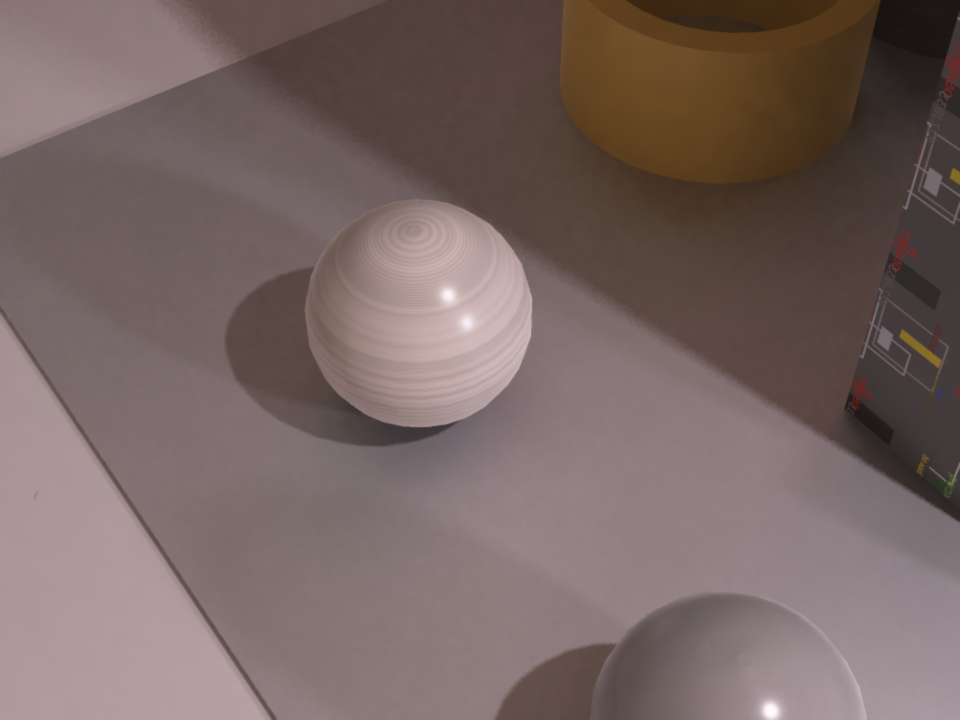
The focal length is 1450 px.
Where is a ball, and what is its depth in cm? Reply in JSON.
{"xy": [418, 313], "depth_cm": 33.4}
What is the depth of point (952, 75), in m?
0.293
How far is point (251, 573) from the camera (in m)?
0.346
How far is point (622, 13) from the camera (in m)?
0.412
